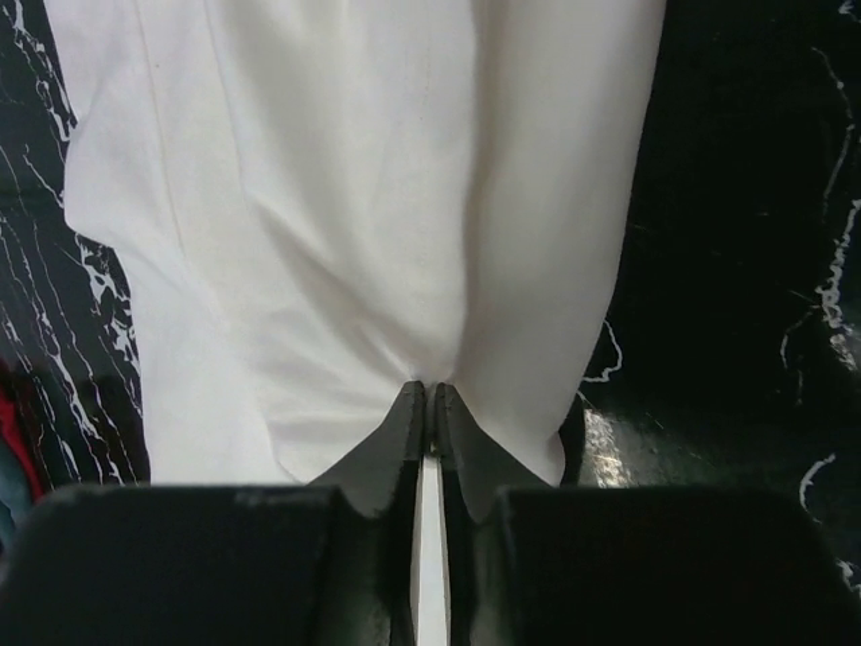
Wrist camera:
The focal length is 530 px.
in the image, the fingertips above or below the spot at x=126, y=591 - above
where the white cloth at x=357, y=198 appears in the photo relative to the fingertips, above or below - above
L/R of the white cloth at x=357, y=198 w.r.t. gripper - left
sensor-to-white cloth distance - 17 cm
